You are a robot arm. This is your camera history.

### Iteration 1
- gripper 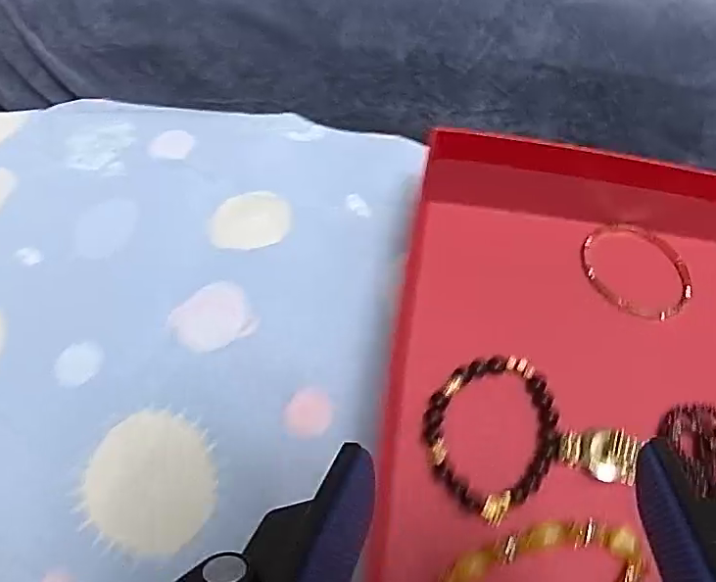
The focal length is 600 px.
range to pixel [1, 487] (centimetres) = 22.4

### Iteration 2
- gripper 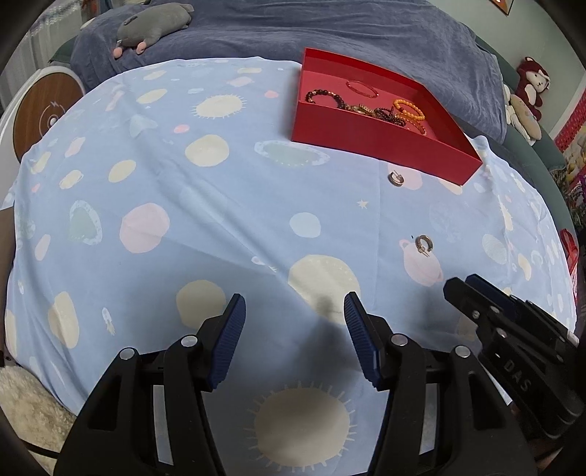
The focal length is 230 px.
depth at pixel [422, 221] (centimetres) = 19.5
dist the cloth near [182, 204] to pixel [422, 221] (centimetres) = 21.7
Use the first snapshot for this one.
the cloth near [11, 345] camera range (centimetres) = 27.0
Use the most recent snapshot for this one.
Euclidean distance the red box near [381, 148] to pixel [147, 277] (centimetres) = 24.4
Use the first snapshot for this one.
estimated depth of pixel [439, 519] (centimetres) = 21.4
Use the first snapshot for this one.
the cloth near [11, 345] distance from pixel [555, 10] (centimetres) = 66.4
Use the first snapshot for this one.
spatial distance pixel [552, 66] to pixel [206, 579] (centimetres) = 72.7
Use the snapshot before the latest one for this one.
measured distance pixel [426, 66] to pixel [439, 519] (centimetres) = 61.6
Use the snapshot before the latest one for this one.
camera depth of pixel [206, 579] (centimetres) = 7.9
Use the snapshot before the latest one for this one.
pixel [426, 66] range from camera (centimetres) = 70.8
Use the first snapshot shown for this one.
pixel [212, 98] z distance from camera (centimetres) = 77.1
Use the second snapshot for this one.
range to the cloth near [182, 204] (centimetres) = 16.3
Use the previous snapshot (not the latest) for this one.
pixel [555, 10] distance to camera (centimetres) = 64.6
